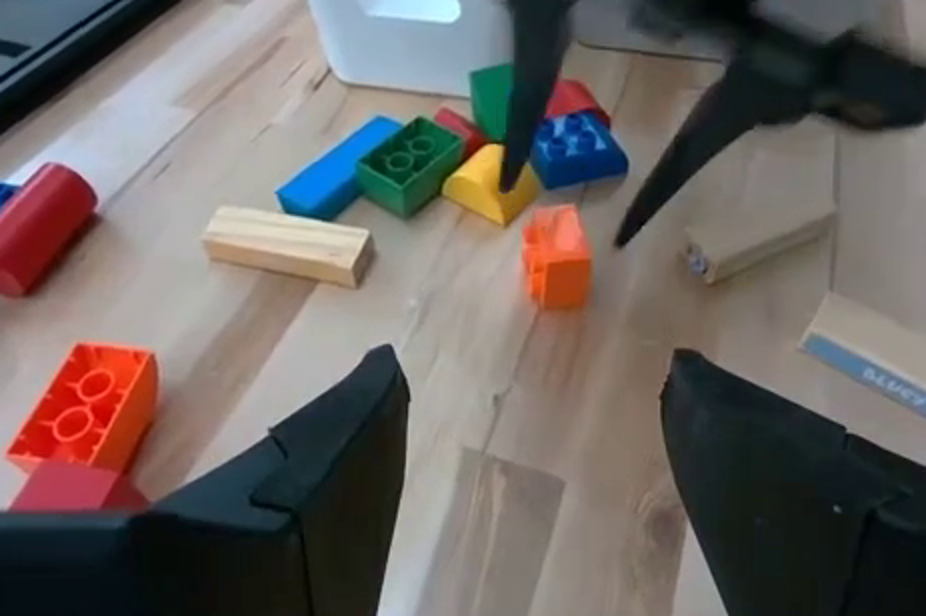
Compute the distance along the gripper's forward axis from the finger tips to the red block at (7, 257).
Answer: ~16.9 cm
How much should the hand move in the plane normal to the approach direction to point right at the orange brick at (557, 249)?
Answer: Right: 2.5 cm, down: 2.8 cm
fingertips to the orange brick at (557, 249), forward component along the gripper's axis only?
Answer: ~16.2 cm
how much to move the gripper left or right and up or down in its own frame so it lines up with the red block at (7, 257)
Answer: Left: 21.5 cm, down: 3.4 cm
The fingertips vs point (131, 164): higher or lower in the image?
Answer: Lower
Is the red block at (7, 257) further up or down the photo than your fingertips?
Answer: Up
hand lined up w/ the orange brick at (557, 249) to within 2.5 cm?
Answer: No
